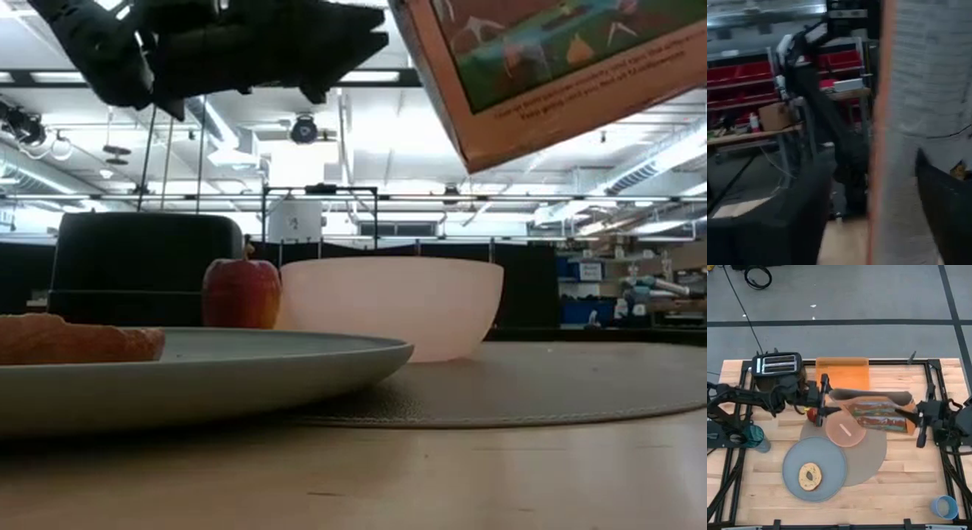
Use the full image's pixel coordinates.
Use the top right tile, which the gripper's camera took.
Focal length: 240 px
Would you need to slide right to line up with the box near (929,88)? yes
